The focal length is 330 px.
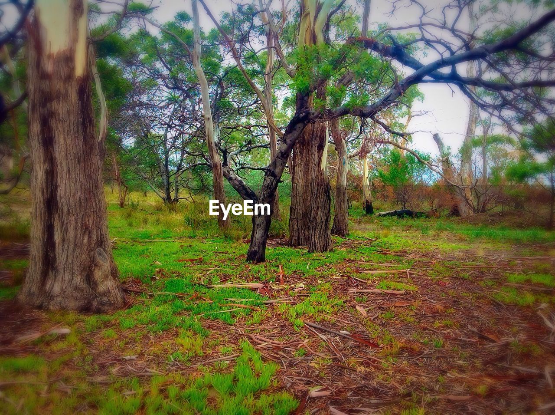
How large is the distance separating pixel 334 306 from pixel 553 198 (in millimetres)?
8856

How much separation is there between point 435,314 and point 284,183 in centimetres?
2413

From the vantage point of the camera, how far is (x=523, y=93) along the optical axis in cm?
412

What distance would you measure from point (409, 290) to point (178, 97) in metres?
12.1

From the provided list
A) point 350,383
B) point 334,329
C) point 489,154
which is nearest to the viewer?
point 350,383

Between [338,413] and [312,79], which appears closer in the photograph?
[338,413]

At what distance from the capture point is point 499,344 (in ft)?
10.5

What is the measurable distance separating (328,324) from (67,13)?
4528 mm

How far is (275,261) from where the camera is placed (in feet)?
21.7

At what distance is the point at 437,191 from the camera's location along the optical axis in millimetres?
17672

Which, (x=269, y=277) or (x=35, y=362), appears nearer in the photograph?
(x=35, y=362)

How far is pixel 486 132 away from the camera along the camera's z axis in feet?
41.1

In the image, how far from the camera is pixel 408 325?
372cm

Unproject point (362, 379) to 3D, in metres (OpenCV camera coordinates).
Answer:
(0.70, 1.42, 2.72)

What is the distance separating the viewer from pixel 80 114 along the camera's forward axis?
3.82m

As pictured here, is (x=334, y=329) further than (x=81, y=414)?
Yes

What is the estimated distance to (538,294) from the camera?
4543 millimetres

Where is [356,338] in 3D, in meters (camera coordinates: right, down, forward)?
(0.81, 1.35, 3.39)

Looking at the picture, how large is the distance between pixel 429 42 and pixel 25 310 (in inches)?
254

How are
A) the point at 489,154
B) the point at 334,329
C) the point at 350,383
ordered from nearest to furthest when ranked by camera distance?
the point at 350,383 → the point at 334,329 → the point at 489,154

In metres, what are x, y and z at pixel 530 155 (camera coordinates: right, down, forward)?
(3.67, -0.76, 4.77)

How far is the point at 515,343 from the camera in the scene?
10.4 ft

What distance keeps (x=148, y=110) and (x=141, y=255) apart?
27.9 ft
